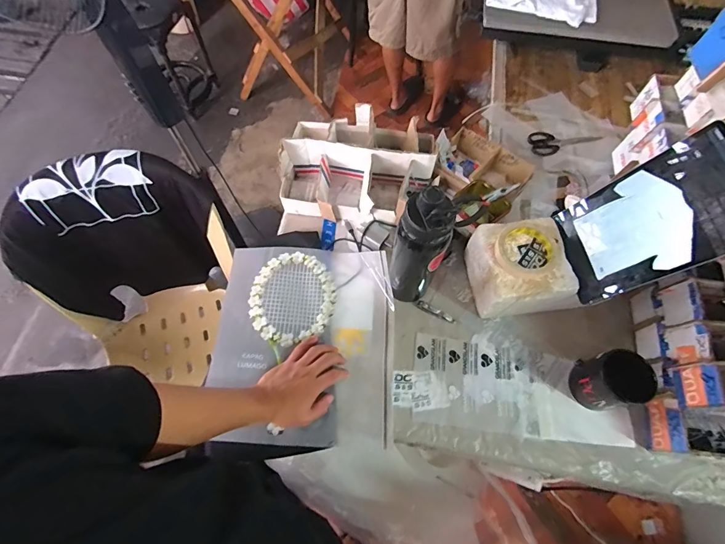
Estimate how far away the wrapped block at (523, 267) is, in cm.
64.6
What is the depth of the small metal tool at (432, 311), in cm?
68.5
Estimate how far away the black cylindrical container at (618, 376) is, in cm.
58.4
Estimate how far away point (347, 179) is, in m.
0.697
